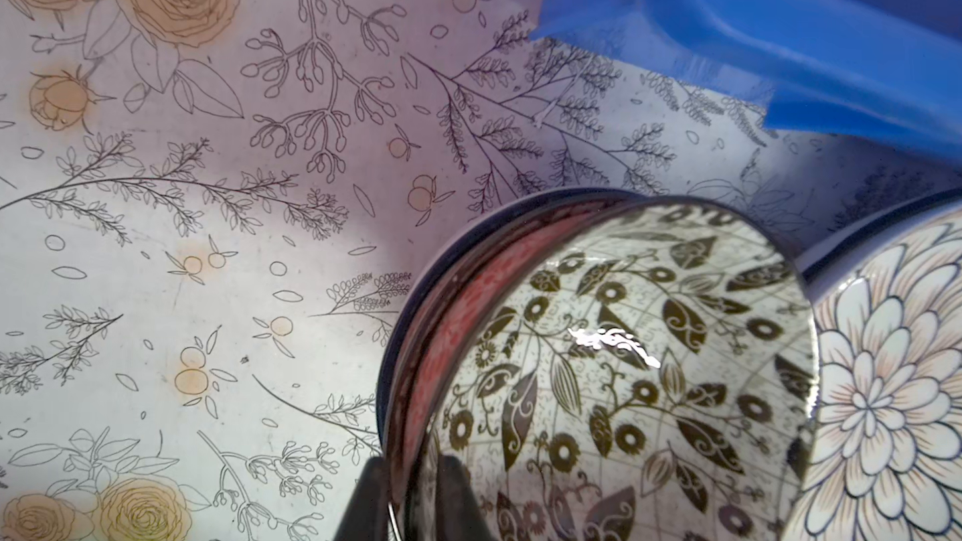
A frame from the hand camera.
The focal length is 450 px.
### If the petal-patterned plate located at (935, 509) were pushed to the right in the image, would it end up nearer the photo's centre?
no

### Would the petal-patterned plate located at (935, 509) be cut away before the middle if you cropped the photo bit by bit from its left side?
no

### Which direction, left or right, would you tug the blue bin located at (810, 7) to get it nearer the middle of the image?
left

